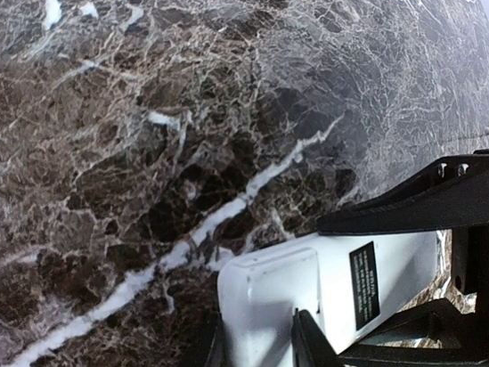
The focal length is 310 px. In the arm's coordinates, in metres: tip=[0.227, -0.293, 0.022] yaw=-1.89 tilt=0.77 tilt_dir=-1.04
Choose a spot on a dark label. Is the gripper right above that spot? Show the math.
Dark label: pixel (363, 265)
Spot straight below the gripper: (259, 324)
Gap right in the picture ≈ 0.048 m
Gap up in the picture ≈ 0.013 m
Picture right, in the arm's axes = (cos(yaw), sin(yaw)) = (cos(-1.89), sin(-1.89)) = (-0.314, -0.949)
Picture up, in the arm's axes = (-sin(yaw), cos(yaw)) = (0.949, -0.314)
Move = gap right · picture right + gap up · picture up = 0.048 · (-0.314, -0.949) + 0.013 · (0.949, -0.314) = (-0.003, -0.050) m
Target = tip + move = (0.227, -0.293) + (-0.003, -0.050) = (0.224, -0.343) m
Distance to move = √((-0.003)² + (-0.050)²) = 0.050 m
Lined up (within 0.02 m)? 0.050 ≥ 0.02, so no
